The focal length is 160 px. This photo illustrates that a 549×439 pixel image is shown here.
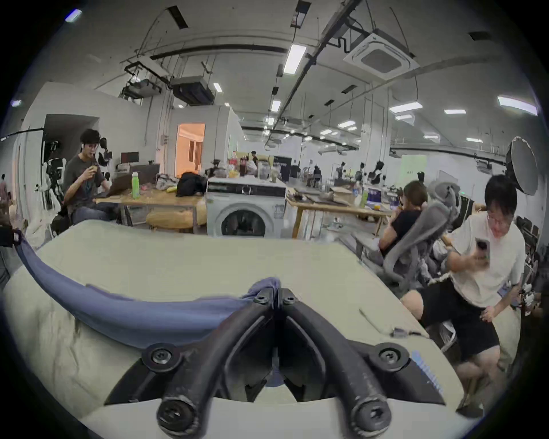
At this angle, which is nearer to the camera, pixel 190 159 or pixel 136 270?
pixel 136 270

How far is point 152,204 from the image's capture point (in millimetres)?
841

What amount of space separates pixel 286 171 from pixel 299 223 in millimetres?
6069

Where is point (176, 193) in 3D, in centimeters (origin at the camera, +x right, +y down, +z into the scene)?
(-70.6, -19.1, 103.1)

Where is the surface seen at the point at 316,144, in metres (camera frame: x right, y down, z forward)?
(1.998, -3.628, 7.108)

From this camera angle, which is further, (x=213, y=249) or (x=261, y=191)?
(x=261, y=191)

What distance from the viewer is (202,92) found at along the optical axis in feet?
12.245

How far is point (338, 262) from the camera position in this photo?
2.500 ft

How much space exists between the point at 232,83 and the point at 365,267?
26.243 ft

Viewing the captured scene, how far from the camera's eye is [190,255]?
66.4cm

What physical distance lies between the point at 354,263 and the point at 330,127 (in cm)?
840.8

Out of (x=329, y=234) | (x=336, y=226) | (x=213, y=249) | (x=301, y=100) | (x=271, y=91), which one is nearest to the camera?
(x=213, y=249)

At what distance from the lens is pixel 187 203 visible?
90.2cm

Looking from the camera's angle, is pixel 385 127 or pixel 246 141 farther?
pixel 246 141

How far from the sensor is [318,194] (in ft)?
4.581

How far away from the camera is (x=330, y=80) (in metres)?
4.762

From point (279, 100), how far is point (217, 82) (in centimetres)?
294.1

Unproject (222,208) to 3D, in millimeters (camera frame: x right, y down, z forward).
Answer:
(-383, -83, 1148)

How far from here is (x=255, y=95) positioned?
240.01 inches

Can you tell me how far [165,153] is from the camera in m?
4.818

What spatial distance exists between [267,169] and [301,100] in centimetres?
779.5

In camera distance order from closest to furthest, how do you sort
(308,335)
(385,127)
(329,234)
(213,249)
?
(308,335) → (213,249) → (329,234) → (385,127)

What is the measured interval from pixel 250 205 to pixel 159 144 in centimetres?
561.2
